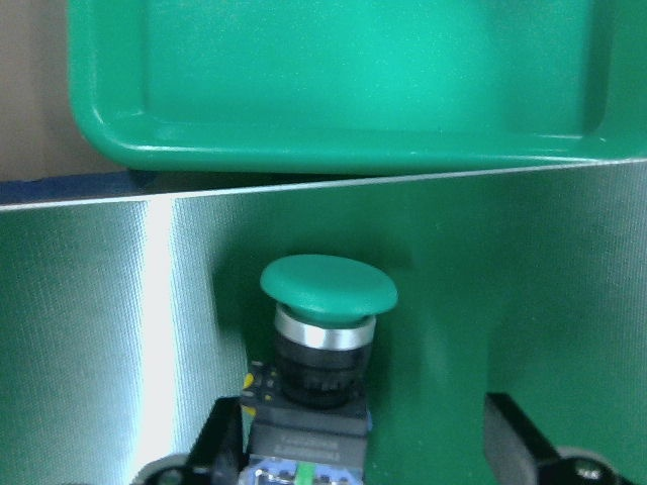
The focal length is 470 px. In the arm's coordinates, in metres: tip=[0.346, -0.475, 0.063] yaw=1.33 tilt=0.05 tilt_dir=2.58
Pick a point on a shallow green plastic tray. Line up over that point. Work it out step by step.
Shallow green plastic tray: at (349, 86)
Where the gripper would land: (360, 411)
Offset right in the image ≈ 0.001 m
Offset up in the image ≈ 0.124 m
Image right, in the arm's axes = (cos(yaw), sin(yaw)) = (cos(1.33), sin(1.33)) = (0.238, 0.971)
Image up, in the arm's axes = (-sin(yaw), cos(yaw)) = (-0.971, 0.238)
Move = offset right × image right + offset up × image up = 0.001 × (0.238, 0.971) + 0.124 × (-0.971, 0.238) = (-0.120, 0.030) m
Target = tip + move = (0.346, -0.475) + (-0.120, 0.030) = (0.226, -0.445) m
Length of the move = √((-0.120)² + 0.030²) = 0.124 m
Lined up already (within 0.02 m)? 0.124 ≥ 0.02, so no
